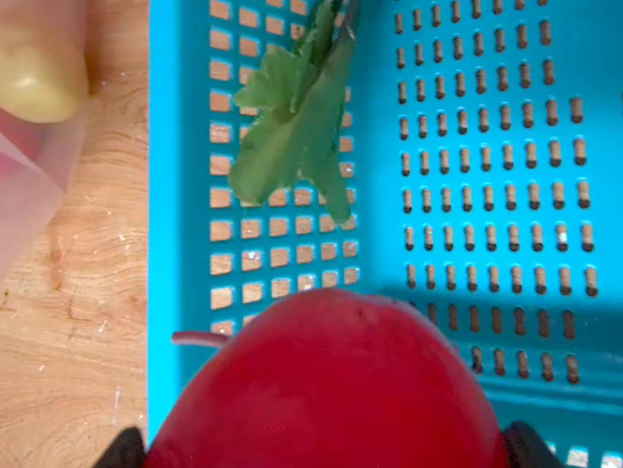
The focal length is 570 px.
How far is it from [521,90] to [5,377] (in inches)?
15.36

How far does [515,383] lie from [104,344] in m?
0.249

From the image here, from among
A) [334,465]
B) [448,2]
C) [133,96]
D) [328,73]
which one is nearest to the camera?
[334,465]

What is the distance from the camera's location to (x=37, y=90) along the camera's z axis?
0.323 metres

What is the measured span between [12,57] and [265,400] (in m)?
0.301

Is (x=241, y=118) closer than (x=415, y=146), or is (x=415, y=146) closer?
(x=241, y=118)

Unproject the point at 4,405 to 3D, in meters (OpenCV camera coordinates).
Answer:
(-0.213, 0.106, 0.428)

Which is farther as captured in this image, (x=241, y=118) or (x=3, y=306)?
(x=3, y=306)

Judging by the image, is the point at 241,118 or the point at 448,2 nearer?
the point at 241,118

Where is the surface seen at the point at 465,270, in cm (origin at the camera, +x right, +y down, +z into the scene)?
(6.4, 1.2, 24.2)

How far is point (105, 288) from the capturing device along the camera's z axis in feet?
1.217

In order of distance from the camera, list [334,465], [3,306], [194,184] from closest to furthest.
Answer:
[334,465]
[194,184]
[3,306]

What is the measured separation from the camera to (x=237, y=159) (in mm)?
198

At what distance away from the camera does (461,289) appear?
9.57 inches

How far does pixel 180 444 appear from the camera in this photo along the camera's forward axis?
89 mm

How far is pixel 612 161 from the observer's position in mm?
209

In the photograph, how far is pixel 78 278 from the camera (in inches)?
15.14

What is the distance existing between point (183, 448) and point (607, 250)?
180mm

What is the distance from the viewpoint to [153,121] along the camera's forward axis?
191mm

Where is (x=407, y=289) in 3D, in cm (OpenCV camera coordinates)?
(4.2, 2.0, 25.6)

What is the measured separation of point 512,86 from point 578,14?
0.117ft

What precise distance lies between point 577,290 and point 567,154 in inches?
1.90

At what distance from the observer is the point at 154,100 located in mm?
190
